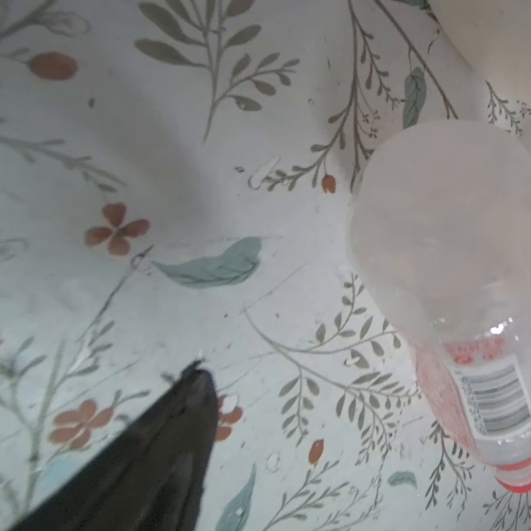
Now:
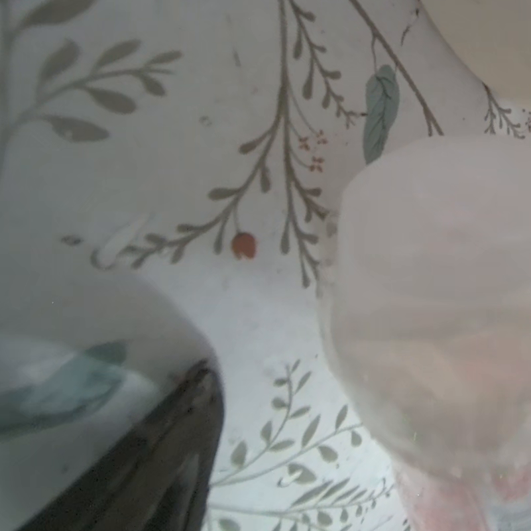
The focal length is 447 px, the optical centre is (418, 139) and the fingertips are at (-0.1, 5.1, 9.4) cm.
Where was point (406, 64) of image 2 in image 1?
[431, 67]
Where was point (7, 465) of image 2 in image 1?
[199, 305]
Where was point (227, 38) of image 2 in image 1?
[323, 51]
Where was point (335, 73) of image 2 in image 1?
[385, 72]
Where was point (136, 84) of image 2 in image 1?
[276, 78]
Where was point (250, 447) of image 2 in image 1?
[328, 329]
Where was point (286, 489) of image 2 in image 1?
[349, 369]
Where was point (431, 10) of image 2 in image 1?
[446, 30]
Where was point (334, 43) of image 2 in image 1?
[385, 53]
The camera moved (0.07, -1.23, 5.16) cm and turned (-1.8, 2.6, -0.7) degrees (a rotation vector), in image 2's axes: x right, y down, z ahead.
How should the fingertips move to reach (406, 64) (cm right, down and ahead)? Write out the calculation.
Match in image 1: (431, 67)
Lens distortion: small, but non-square pixels can throw off triangulation
Depth ≈ 11.0 cm
Right of the camera = (x − centre x) × depth / focal length = (406 − 418) × 11.0 / 447 = -0.3 cm
Down from the camera = (y − centre y) × depth / focal length = (64 − 139) × 11.0 / 447 = -1.8 cm
From the fingertips = (right, down, depth) − fingertips = (-0.3, -1.8, 11.0) − (-0.1, 5.1, 9.4) = (-0.2, -6.9, 1.6) cm
Between the fingers? no
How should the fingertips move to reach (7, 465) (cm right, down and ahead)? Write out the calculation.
Match in image 1: (199, 305)
Lens distortion: small
Corrected for the turn = (199, 305) rotated by (1.8, -2.6, 0.7) degrees = (174, 290)
Disparity in y = 290 − 465 = -175 px
Pixels from centre = 290 − 139 = 151 px
Depth = (focal length × move down − pixels from centre × move ahead) / disparity = (447 × (-1.23) − 151 × 5.16) / (-175) = (-549.81 − 779.16) / (-175) = -1328.97 / (-175) = 7.6 cm
Right of the camera ≈ -7.0 cm
Down from the camera ≈ 5.2 cm
From the fingertips = (right, down, depth) − fingertips = (-7.0, 5.2, 7.6) − (-0.1, 5.1, 9.4) = (-6.9, 0.1, -1.8) cm
Between the fingers? no
